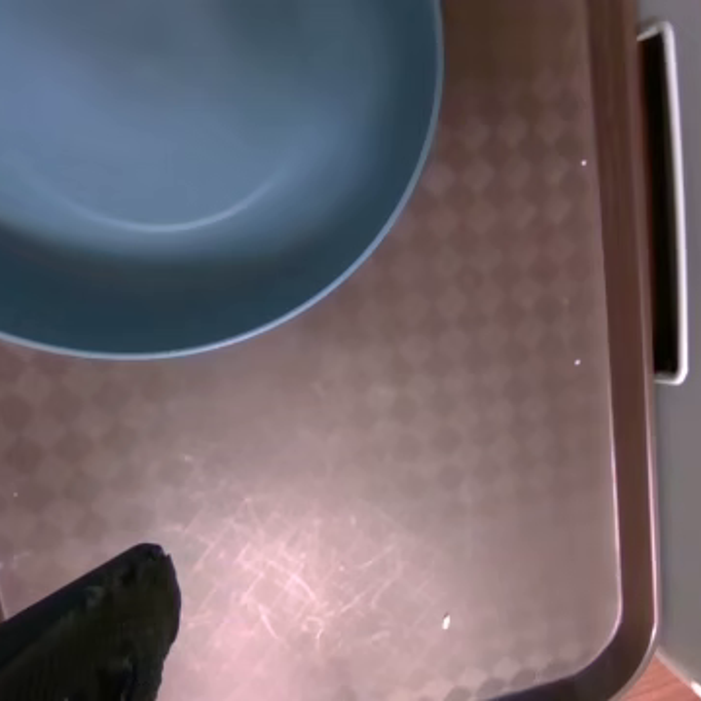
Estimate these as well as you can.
Going by the picture from the wrist, should the gripper shift up or shift down to point at the dark blue plate near [115, 172]? Answer: Up, in the camera frame.
Say the depth of the dark blue plate near [115, 172]. No need to be exact. Answer: 0.24m, roughly.
Are the gripper fingertips closer than 0.1m to the brown tray near [376, 466]? Yes or no? Answer: No.
Left or right of the gripper: the dark blue plate near [115, 172]? Answer: Easy: left.
